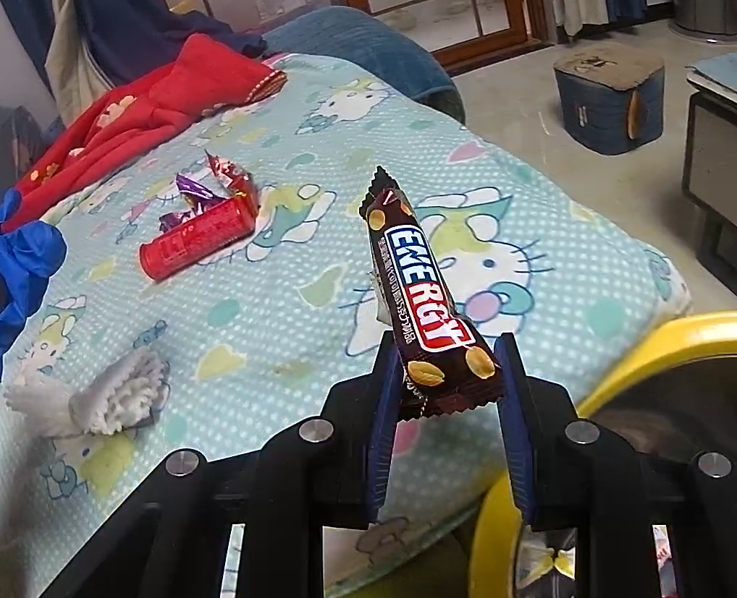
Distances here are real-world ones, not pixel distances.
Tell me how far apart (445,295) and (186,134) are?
58.2cm

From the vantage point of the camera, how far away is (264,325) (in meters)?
0.251

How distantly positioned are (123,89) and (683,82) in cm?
176.8

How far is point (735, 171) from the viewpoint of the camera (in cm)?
52.9

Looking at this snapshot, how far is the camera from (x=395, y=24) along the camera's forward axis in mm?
1716

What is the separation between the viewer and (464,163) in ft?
0.946

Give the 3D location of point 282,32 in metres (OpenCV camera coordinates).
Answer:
(-0.326, -0.877, 1.289)

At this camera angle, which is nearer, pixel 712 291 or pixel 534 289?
pixel 534 289

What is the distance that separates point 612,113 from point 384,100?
910 mm

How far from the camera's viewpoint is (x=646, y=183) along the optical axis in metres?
0.964

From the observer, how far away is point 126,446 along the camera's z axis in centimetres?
22.1

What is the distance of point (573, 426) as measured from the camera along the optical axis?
0.078m

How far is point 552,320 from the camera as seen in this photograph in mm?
187

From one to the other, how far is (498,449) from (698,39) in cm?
227.1

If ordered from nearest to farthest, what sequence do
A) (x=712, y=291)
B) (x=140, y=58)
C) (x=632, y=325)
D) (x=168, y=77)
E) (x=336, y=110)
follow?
(x=632, y=325) < (x=336, y=110) < (x=168, y=77) < (x=712, y=291) < (x=140, y=58)

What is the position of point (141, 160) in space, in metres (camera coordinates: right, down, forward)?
(-0.341, -0.185, 0.570)
